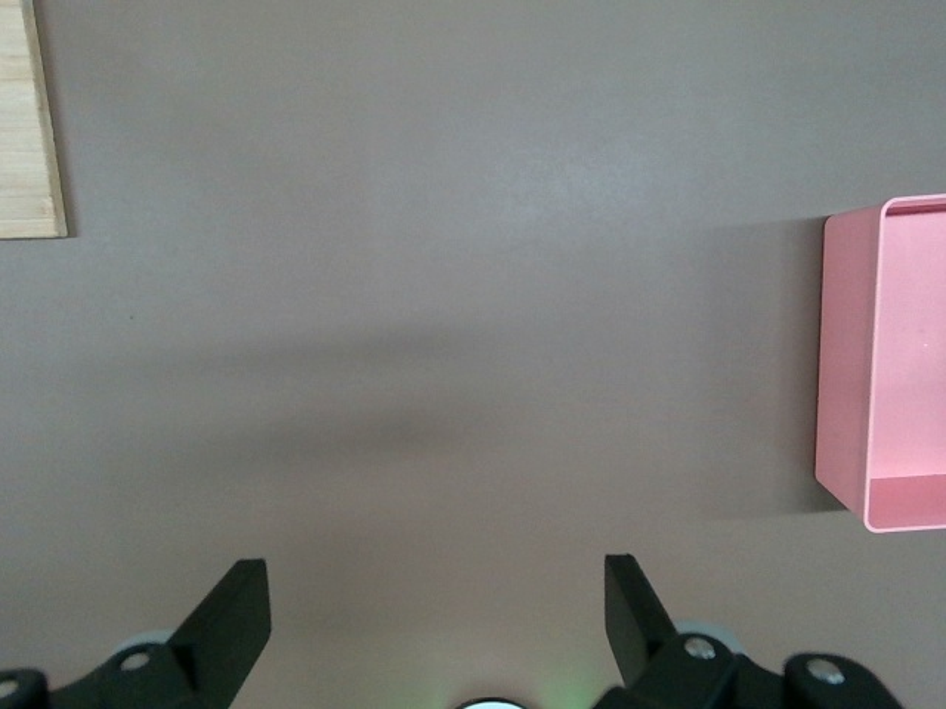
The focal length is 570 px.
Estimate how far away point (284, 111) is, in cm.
58.6
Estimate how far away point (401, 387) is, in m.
0.637
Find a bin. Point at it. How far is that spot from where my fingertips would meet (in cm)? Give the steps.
Where the fingertips would meet: pixel (438, 564), depth ≈ 16.4 cm
Bin: pixel (850, 371), depth ≈ 56.9 cm
Forward = object depth - fingertip depth = 56.9 - 16.4 = 40.5 cm
Right of the fingertips ≈ 38.6 cm
Down from the fingertips ≈ -4.5 cm
Straight-line distance = √(forward² + right² + down²) = √(40.5² + 38.6² + (-4.5)²) = 56.1 cm
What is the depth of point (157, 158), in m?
0.593
